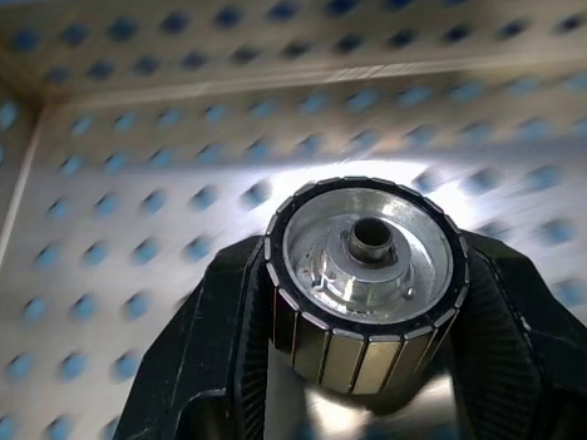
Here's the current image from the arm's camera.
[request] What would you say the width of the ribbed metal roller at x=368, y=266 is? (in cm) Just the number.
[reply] 3.1
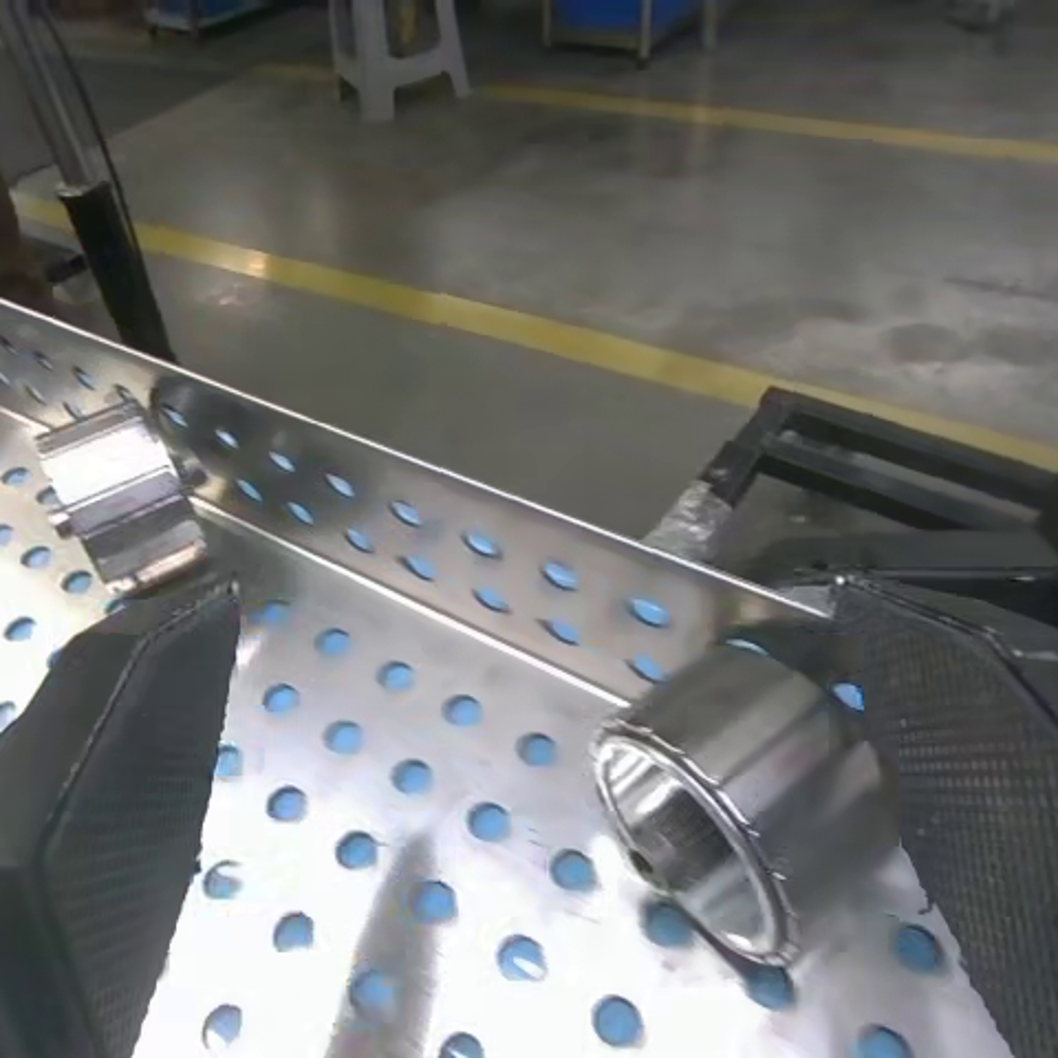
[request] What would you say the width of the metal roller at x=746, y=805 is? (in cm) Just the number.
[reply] 3.6
